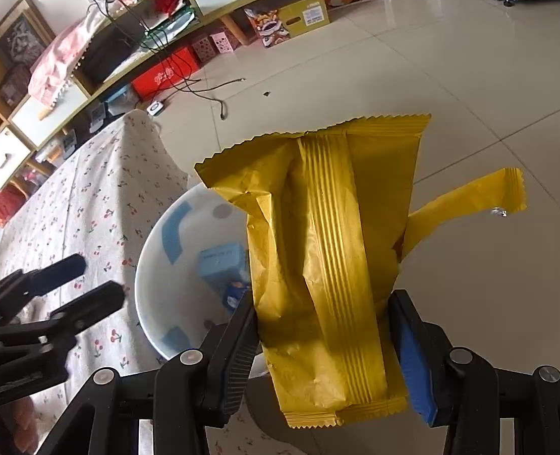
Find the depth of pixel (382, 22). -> Approximately 90.2 cm
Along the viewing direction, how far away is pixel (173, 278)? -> Approximately 29.7 cm
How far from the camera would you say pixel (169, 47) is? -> Approximately 104.7 cm
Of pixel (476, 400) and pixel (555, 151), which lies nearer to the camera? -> Pixel (476, 400)
